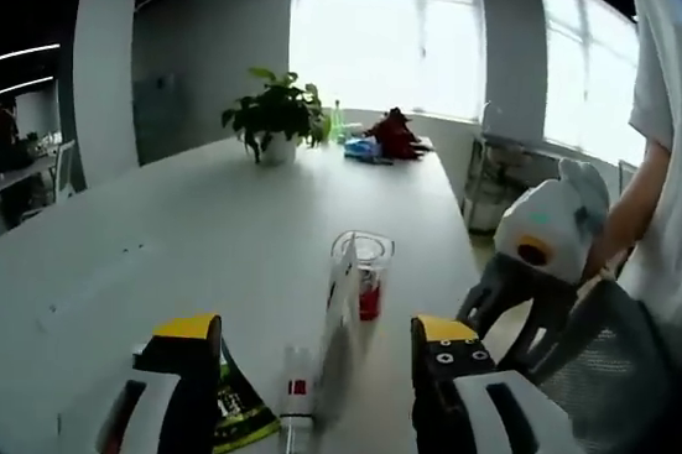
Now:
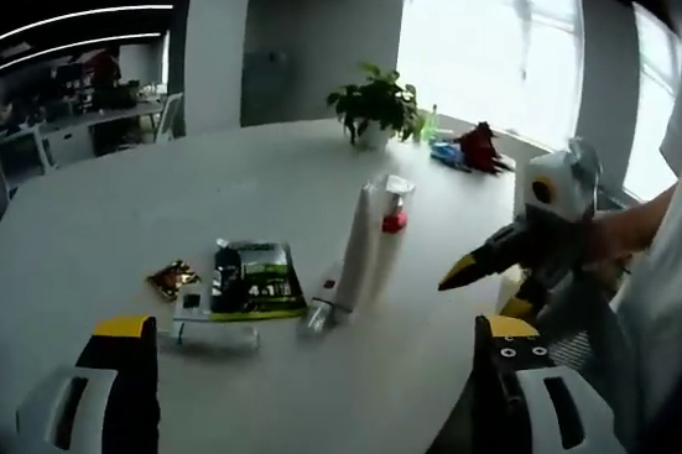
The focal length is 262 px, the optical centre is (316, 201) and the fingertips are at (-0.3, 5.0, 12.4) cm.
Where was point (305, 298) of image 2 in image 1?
[270, 410]
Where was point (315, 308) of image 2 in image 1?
[292, 427]
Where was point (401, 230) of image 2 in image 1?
[378, 315]
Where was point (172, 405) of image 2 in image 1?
out of view
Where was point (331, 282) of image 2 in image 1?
[299, 384]
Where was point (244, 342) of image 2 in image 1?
out of view
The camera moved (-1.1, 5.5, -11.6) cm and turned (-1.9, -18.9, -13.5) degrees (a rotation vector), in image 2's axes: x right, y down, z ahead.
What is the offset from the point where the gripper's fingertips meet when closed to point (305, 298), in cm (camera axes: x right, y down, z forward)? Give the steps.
Same point in image 1: (270, 410)
Lens distortion: too large to triangulate
Depth by eye ≈ 32.6 cm
Right of the camera ≈ -1.4 cm
Down from the camera ≈ 12.8 cm
Offset = (right, down, depth) − fingertips = (-1.4, 12.8, 32.6) − (-0.3, 5.0, 12.4) = (-1.1, 7.8, 20.2) cm
If I closed now, would that point be between the fingertips? no
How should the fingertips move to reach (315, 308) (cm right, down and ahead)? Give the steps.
Same point in image 1: (292, 427)
Lens distortion: too large to triangulate
Depth by eye ≈ 28.6 cm
Right of the camera ≈ 0.0 cm
Down from the camera ≈ 12.4 cm
Offset = (right, down, depth) − fingertips = (0.0, 12.4, 28.6) − (-0.3, 5.0, 12.4) = (0.3, 7.4, 16.2) cm
If I closed now, would that point be between the fingertips? no
